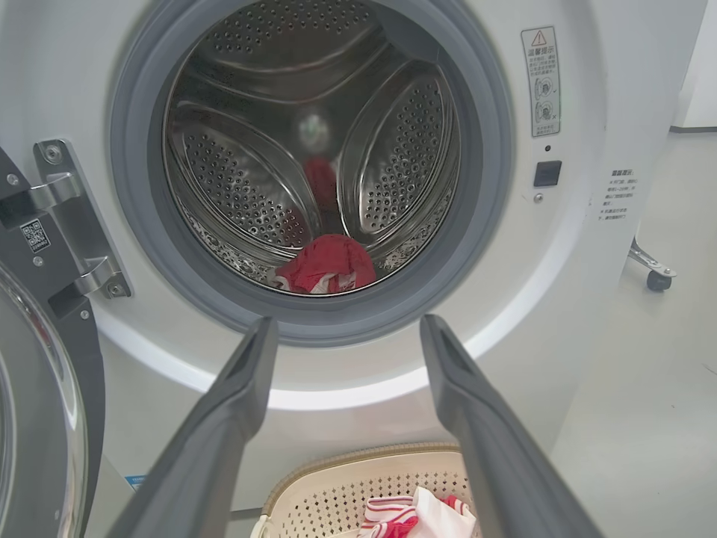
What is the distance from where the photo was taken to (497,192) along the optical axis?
12.05 inches

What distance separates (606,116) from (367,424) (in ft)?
1.16

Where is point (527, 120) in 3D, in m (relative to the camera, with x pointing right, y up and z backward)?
(0.128, 0.112, -0.282)

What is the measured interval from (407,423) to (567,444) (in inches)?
15.07

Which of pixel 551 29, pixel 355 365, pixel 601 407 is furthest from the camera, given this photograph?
pixel 601 407

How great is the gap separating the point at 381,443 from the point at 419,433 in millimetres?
47

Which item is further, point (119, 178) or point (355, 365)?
point (355, 365)

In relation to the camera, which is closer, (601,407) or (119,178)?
(119,178)

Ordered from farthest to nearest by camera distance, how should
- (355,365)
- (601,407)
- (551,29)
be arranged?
(601,407) → (355,365) → (551,29)

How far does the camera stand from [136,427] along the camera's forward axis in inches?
14.96

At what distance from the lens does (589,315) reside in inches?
13.59

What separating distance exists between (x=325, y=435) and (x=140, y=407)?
200 millimetres

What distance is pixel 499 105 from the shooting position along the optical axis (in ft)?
0.91

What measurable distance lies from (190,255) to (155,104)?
0.399 ft

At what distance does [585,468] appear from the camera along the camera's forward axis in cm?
57.6

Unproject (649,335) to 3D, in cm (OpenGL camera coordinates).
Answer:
(74.4, -16.9, -93.1)

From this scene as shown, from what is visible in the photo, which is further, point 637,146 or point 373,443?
point 373,443

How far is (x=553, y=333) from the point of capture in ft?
1.16

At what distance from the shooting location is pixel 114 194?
0.27 m

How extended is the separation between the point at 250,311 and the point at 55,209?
0.17 metres

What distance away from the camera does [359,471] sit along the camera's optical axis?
422mm

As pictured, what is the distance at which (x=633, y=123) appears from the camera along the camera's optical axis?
0.843 feet

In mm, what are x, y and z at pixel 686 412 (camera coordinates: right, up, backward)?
(667, -292, -722)
